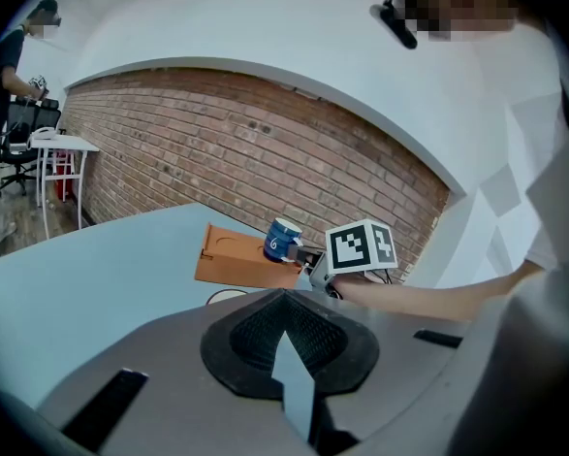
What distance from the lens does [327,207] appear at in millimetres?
638

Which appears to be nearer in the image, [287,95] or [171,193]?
[287,95]

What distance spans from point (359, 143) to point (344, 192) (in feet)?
0.781

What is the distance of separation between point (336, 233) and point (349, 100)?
56.8 cm

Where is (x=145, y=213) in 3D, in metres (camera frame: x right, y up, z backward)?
(-0.438, 0.040, -0.355)

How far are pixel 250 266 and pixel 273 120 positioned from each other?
606mm

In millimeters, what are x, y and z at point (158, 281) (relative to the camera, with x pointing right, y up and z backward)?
(-231, -103, -212)

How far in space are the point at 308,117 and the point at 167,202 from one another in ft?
2.734

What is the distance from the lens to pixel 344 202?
62.9cm

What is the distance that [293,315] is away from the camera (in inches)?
3.71

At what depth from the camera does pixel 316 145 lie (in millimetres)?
572

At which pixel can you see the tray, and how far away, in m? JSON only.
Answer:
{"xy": [229, 262], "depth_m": 0.278}

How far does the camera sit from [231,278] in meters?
0.295

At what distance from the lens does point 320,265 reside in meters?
0.218

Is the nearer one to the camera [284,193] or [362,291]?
[362,291]

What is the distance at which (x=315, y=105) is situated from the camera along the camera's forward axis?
0.522 m

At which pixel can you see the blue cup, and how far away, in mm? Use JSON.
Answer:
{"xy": [281, 241], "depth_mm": 317}

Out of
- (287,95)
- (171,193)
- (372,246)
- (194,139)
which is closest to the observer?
(372,246)

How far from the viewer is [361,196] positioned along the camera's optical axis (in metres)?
0.619
